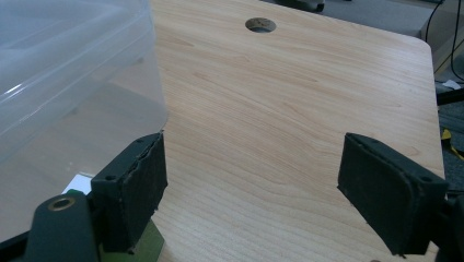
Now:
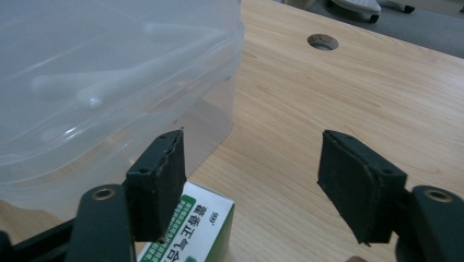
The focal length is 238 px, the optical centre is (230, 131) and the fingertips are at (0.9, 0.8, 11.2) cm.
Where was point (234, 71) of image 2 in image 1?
[147, 52]
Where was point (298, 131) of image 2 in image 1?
[237, 114]
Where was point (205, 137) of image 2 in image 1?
[123, 126]
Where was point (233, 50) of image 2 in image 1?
[142, 30]
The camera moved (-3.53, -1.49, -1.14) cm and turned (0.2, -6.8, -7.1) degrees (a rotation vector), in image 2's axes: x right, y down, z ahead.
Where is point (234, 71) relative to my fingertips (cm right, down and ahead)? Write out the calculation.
Same point in image 1: (147, 52)
Lens distortion: small
Corrected for the turn = (147, 52) rotated by (-0.2, 6.8, 7.1) degrees = (187, 48)
Parallax in x = 187 - 234 = -47 px
Pixels from centre = 187 - 230 = -43 px
Depth = (focal length * move right - pixels from centre * move ahead) / parallax = (238 * (-3.53) - (-43) * (-1.14)) / (-47) = (-840.14 - 49.02) / (-47) = -889.16 / (-47) = 18.9 cm
Right of the camera = (x - centre x) * depth / focal length = (234 - 230) * 18.9 / 238 = 0.3 cm
Down from the camera = (y - centre y) * depth / focal length = (71 - 131) * 18.9 / 238 = -4.8 cm
Offset = (right, down, depth) - fingertips = (0.3, -4.8, 18.9) - (0.9, 0.8, 11.2) = (-0.6, -5.6, 7.7) cm
Would the fingertips close on that exact spot? no
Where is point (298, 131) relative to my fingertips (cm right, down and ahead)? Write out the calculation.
Same point in image 1: (237, 114)
Lens distortion: small
Corrected for the turn = (237, 114) rotated by (-0.2, 6.8, 7.1) degrees = (267, 117)
Parallax in x = 267 - 298 = -31 px
Pixels from centre = 267 - 230 = 37 px
Depth = (focal length * move right - pixels from centre * move ahead) / parallax = (238 * (-3.53) - 37 * (-1.14)) / (-31) = (-840.14 - (-42.18)) / (-31) = -797.96 / (-31) = 25.7 cm
Right of the camera = (x - centre x) * depth / focal length = (298 - 230) * 25.7 / 238 = 7.3 cm
Down from the camera = (y - centre y) * depth / focal length = (131 - 131) * 25.7 / 238 = 0.0 cm
Offset = (right, down, depth) - fingertips = (7.3, 0.0, 25.7) - (0.9, 0.8, 11.2) = (6.4, -0.8, 14.5) cm
Would the fingertips close on that exact spot? no
